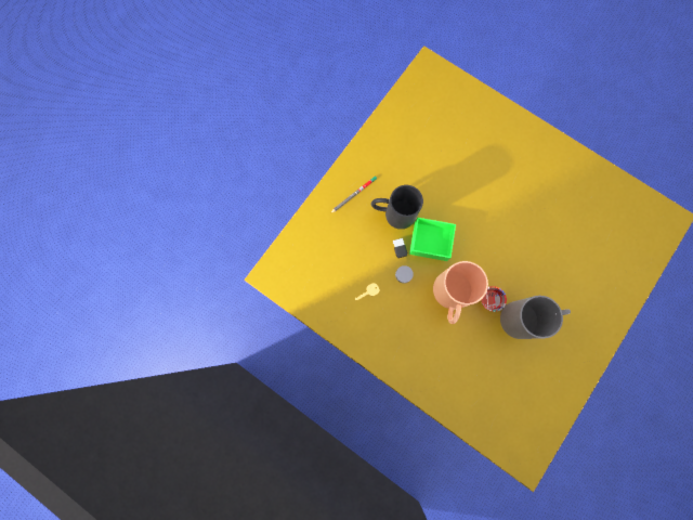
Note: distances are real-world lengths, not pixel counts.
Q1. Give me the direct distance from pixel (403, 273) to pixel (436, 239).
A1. 11.1 centimeters

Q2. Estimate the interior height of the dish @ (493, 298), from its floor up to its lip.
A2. 1.6 centimeters

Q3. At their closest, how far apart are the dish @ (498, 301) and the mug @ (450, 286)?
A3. 1.5 centimeters

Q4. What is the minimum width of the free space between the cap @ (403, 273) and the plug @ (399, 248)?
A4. 2.0 centimeters

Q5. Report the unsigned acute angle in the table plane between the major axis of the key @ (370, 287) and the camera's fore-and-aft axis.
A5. 61 degrees

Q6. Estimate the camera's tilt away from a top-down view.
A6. 11 degrees

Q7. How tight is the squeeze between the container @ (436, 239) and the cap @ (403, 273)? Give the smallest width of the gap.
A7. 3.0 centimeters

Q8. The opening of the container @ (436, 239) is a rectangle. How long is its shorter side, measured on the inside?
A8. 7.0 centimeters

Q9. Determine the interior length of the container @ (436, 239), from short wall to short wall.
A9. 7.8 centimeters

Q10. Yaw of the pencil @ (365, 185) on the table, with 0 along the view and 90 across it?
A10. 50 degrees

